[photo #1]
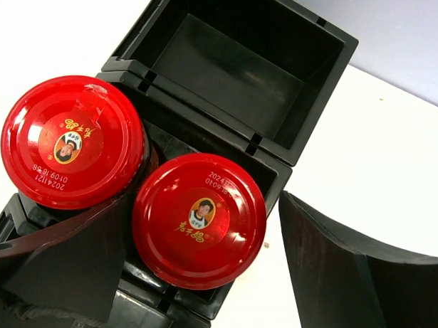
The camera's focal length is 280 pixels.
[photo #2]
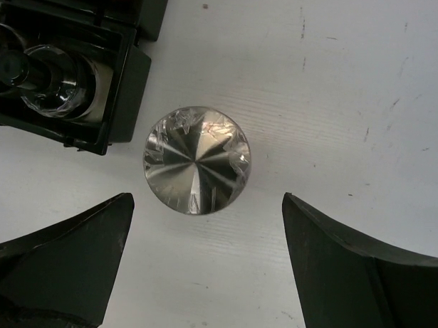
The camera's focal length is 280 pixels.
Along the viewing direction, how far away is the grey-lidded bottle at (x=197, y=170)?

171 mm

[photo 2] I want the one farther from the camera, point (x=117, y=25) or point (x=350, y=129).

Point (x=350, y=129)

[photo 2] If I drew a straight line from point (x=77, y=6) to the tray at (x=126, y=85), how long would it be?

79 mm

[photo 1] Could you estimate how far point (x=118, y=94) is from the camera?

135 mm

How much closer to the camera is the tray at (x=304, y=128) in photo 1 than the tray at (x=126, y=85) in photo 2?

57 mm

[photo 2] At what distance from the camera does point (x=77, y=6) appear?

250 mm

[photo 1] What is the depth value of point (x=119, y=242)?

126 mm

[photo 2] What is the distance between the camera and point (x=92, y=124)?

268 mm

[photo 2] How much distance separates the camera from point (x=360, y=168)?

310 mm

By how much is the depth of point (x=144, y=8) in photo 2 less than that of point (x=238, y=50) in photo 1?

39 mm

